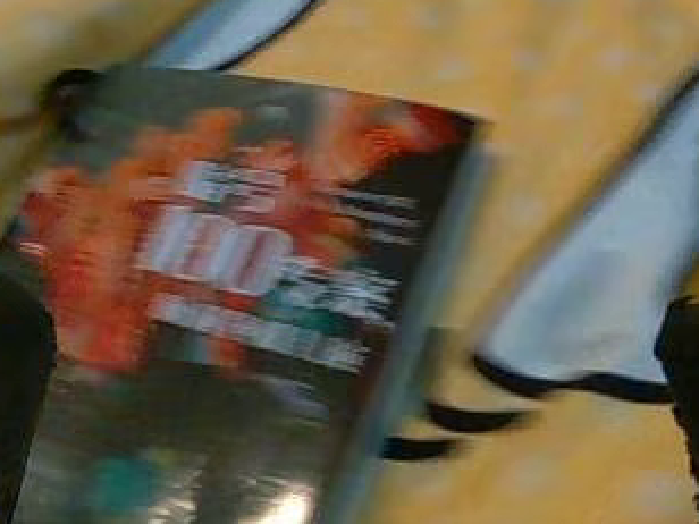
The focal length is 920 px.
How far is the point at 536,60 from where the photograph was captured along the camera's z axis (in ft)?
1.007

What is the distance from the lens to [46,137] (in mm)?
298

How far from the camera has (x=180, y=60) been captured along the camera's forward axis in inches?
13.04

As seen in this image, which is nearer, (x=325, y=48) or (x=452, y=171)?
(x=452, y=171)

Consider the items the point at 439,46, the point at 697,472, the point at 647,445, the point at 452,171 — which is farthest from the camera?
the point at 439,46

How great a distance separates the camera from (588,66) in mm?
300

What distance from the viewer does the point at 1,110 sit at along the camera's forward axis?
285mm

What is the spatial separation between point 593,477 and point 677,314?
0.122 meters

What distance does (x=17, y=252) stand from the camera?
0.277m

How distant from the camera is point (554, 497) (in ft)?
0.710

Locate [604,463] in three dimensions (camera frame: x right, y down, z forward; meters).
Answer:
(0.059, 0.047, 0.219)

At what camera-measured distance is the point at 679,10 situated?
31.4 cm

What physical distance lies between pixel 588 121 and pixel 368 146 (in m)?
0.069

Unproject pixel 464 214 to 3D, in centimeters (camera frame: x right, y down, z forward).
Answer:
(3.2, -1.4, 26.5)

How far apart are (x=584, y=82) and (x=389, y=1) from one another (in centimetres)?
8.4

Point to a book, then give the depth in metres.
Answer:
[228,432], 0.237 metres

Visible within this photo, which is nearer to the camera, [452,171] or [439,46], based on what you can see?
[452,171]

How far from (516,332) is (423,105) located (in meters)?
0.077
